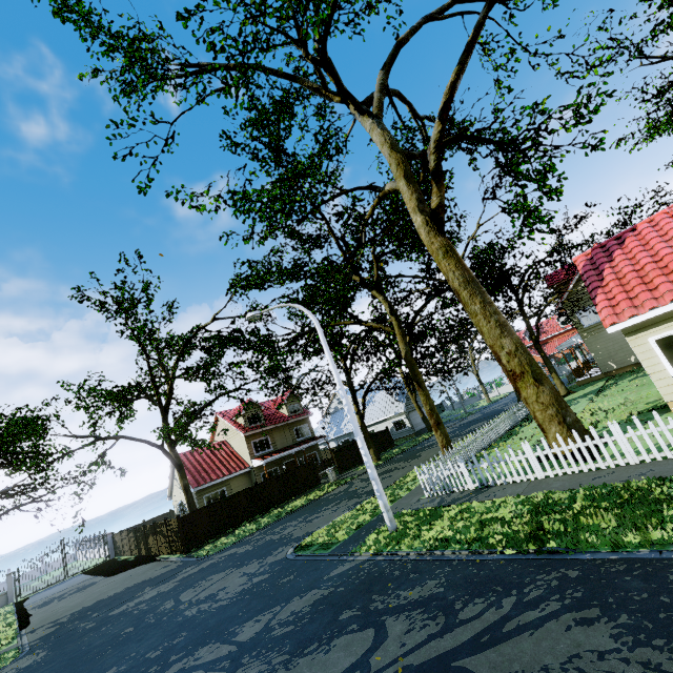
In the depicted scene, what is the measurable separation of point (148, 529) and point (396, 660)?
90.7ft

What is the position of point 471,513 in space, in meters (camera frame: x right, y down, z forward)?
(3.80, 4.98, 9.45)

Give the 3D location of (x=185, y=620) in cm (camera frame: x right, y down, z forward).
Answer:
(-445, 839, 993)

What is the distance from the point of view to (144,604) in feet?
43.8

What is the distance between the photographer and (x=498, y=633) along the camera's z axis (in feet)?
16.0

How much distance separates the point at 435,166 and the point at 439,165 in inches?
6.3

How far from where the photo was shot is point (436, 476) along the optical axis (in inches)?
489

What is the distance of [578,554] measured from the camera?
6.03 m

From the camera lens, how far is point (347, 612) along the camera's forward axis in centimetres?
700

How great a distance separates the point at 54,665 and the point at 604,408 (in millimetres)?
23235

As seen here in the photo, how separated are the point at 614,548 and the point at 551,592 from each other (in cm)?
155

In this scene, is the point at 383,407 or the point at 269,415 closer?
the point at 269,415

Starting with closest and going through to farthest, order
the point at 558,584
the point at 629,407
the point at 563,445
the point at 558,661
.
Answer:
the point at 558,661 → the point at 558,584 → the point at 563,445 → the point at 629,407

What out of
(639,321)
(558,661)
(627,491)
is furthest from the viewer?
(639,321)

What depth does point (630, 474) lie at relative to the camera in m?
8.04

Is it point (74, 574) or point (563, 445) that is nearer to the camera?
point (563, 445)

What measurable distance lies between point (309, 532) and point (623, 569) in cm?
1199

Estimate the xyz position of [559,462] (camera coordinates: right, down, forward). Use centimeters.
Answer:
(711, 400, 1071)

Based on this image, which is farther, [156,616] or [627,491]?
[156,616]

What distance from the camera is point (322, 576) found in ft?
30.6

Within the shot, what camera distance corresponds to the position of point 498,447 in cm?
1612

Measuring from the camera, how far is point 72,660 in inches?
403

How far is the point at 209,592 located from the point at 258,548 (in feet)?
12.4
